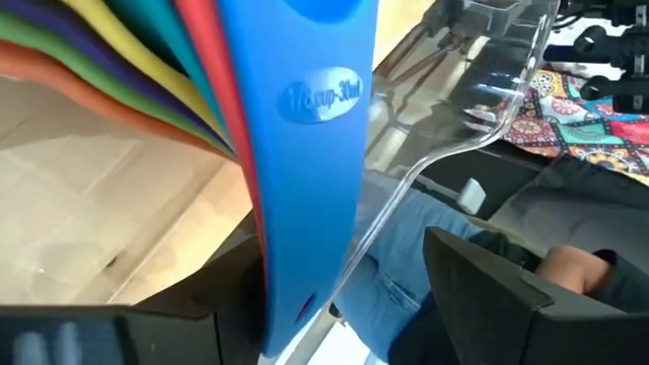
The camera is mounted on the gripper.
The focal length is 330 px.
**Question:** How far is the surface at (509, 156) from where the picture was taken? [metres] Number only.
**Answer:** 2.124

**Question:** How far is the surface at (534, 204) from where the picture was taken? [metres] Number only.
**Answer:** 1.838

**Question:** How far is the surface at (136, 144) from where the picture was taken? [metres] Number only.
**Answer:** 0.133

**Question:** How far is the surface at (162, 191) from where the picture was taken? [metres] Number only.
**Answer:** 0.151

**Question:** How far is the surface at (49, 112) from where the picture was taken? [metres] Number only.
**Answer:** 0.107

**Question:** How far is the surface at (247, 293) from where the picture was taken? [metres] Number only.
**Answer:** 0.074

